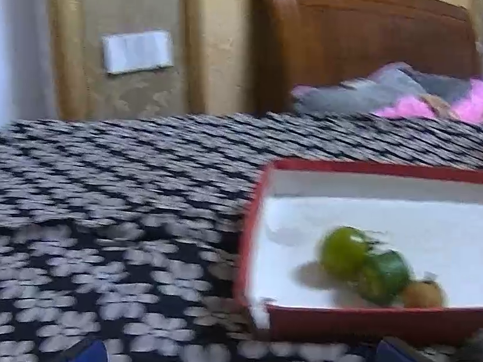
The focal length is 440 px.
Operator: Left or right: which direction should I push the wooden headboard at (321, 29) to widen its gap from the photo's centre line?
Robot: right
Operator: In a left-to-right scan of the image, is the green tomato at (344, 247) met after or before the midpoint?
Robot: after
